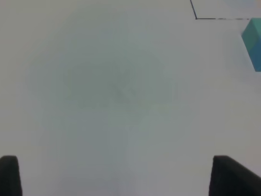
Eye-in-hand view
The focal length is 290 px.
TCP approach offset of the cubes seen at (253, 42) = 36.7 centimetres
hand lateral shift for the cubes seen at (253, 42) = 23.2 centimetres right
